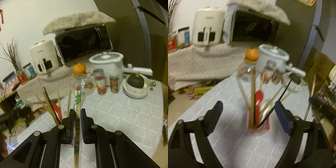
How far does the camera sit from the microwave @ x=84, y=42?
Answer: The microwave @ x=84, y=42 sits about 57.6 centimeters away.
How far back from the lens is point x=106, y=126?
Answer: Roughly 29.2 centimeters from the viewpoint.
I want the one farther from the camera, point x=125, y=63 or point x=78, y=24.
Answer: My answer is point x=125, y=63.
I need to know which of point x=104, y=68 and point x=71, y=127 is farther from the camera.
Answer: Point x=104, y=68 lies farther out.
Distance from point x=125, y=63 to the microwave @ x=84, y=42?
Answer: Just about 51.8 centimeters.
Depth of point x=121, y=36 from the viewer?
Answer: Its depth is about 64.7 centimeters.
